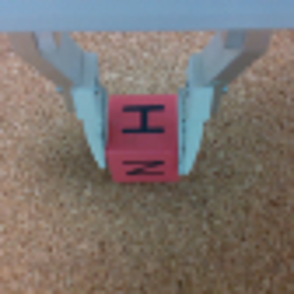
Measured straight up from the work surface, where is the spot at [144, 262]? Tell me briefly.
Relative to the work surface, the height of the spot at [144, 262] is 0.0cm.
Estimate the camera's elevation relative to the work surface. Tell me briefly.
The camera is 18.4cm above the work surface.
